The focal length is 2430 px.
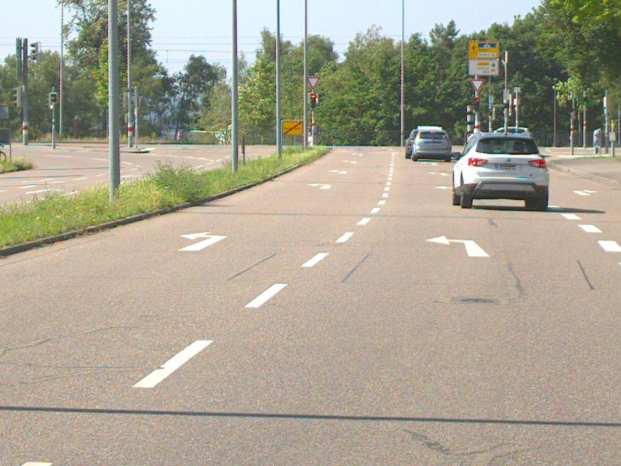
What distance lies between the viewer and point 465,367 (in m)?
15.5

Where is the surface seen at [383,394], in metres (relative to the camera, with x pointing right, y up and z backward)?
(0.42, -0.92, -13.98)

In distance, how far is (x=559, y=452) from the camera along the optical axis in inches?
461

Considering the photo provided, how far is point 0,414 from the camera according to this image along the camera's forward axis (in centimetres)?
1266

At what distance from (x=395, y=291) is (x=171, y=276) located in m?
2.54

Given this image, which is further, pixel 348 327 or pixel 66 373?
pixel 348 327

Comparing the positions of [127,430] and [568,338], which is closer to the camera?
[127,430]

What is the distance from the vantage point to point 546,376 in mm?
15106

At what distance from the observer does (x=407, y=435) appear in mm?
12160

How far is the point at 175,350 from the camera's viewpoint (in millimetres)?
16315

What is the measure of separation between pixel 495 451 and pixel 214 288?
1089 cm

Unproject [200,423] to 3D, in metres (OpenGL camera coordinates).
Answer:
(-0.56, -0.97, -12.52)

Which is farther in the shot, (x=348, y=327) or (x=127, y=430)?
(x=348, y=327)

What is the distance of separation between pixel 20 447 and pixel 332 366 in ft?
14.1

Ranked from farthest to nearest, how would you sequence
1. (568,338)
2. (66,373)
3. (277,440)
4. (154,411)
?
(568,338) → (66,373) → (154,411) → (277,440)

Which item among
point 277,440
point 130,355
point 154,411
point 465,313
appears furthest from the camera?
point 465,313

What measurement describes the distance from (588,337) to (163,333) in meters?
3.26

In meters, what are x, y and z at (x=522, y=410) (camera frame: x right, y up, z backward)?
(1.18, -0.98, -13.53)

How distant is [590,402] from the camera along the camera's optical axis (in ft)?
44.8

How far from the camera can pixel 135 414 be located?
1282cm

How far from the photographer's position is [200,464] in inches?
431

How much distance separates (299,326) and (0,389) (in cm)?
478

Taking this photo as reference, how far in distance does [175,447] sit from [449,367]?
420cm
